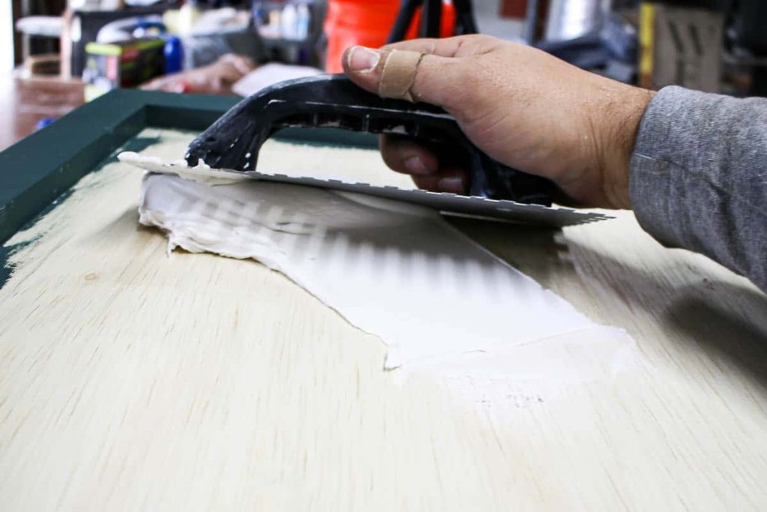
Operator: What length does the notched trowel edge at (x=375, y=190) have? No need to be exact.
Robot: That's around 0.27 metres.
